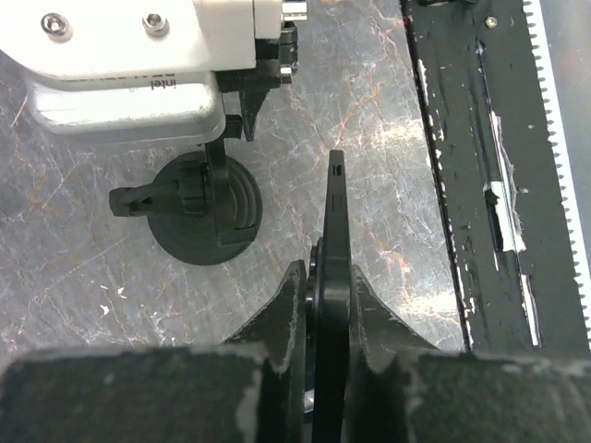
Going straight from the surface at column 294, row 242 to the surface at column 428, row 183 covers 14.6 centimeters.
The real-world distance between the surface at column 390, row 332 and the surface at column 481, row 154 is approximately 34.9 centimeters.
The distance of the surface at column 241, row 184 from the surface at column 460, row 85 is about 23.6 centimeters.
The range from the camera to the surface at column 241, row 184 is 39.4 centimeters.
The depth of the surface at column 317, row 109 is 39.8 centimeters.
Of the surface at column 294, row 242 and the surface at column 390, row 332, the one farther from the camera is the surface at column 294, row 242.
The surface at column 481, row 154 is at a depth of 37.7 centimeters.
